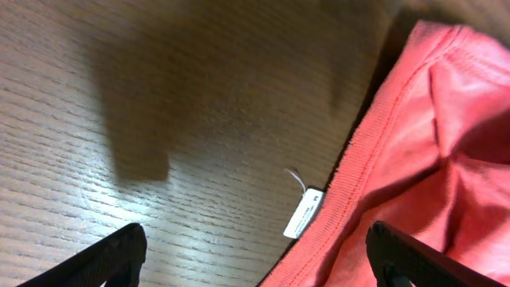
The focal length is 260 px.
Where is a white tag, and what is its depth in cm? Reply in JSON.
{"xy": [308, 206], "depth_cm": 14.5}
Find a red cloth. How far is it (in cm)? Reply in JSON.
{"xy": [422, 178], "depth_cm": 14.2}
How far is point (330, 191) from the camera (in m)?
0.142
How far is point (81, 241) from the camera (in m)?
0.122
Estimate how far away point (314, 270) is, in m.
0.158
